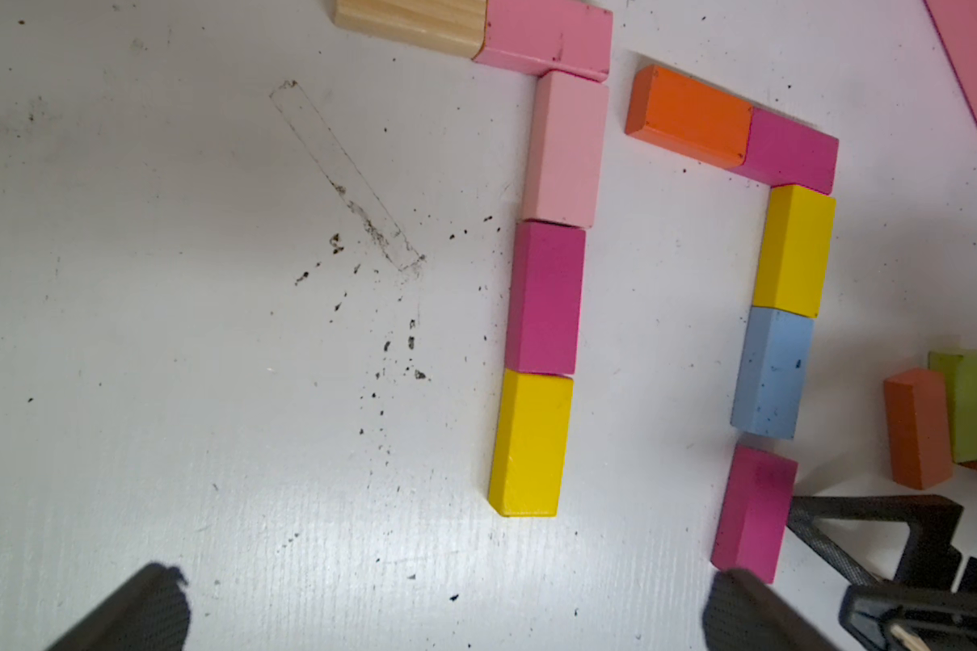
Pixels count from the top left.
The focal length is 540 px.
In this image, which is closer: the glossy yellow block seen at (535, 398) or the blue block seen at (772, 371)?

The closer one is the glossy yellow block.

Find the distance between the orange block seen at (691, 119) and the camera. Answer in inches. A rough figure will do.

Estimated at 10in.

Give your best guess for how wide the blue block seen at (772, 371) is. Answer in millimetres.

33mm wide.

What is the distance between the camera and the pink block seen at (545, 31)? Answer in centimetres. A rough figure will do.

About 23cm.

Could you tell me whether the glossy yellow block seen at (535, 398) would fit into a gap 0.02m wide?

No

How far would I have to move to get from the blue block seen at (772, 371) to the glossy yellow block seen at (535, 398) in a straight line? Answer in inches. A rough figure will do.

~5in

